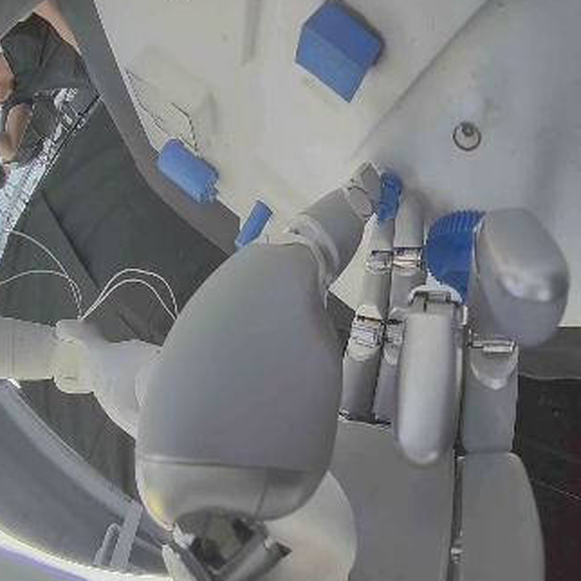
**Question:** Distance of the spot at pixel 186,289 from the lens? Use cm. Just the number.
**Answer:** 113.3

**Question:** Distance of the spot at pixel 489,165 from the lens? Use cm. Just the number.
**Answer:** 7.1

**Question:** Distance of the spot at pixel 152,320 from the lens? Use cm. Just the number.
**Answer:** 111.9

